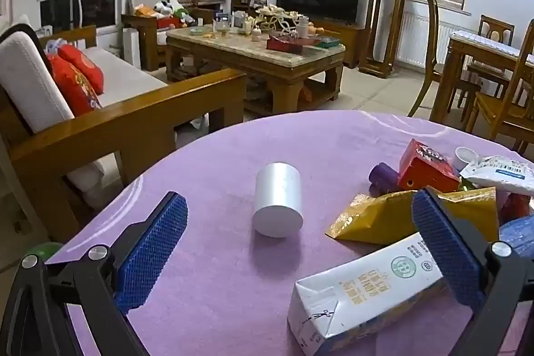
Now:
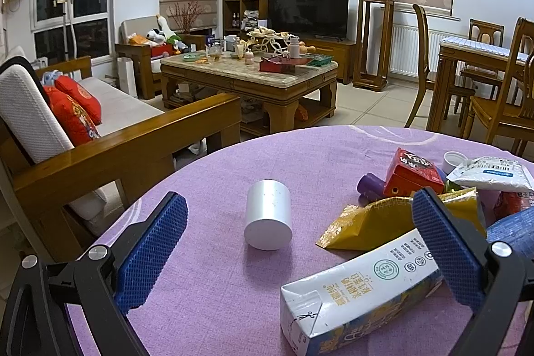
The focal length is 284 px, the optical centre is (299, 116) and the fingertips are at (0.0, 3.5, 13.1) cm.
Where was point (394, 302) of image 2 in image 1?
[409, 302]
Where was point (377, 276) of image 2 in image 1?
[394, 274]
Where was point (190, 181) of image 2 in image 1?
[193, 160]
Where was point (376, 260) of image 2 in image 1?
[394, 257]
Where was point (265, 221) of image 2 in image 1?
[276, 207]
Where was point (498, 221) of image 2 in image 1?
[508, 223]
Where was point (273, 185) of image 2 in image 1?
[285, 169]
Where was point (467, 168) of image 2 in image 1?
[478, 166]
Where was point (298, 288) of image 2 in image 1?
[313, 284]
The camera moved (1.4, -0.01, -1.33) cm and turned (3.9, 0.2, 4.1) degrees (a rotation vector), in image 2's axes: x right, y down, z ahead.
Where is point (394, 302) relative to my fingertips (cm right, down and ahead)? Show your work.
Same point in image 1: (409, 302)
Lens distortion: too large to triangulate
Estimated depth ≈ 13.3 cm
Right of the camera ≈ 5.5 cm
Down from the camera ≈ 10.9 cm
Offset = (right, down, depth) − fingertips = (5.5, 10.9, 13.3) − (0.0, 3.5, 13.1) = (5.5, 7.4, 0.2) cm
Between the fingers? no
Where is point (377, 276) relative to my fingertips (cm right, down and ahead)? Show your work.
Same point in image 1: (394, 274)
Lens distortion: too large to triangulate
Estimated depth ≈ 14.3 cm
Right of the camera ≈ 4.5 cm
Down from the camera ≈ 9.4 cm
Offset = (right, down, depth) − fingertips = (4.5, 9.4, 14.3) − (0.0, 3.5, 13.1) = (4.5, 5.9, 1.2) cm
Between the fingers? no
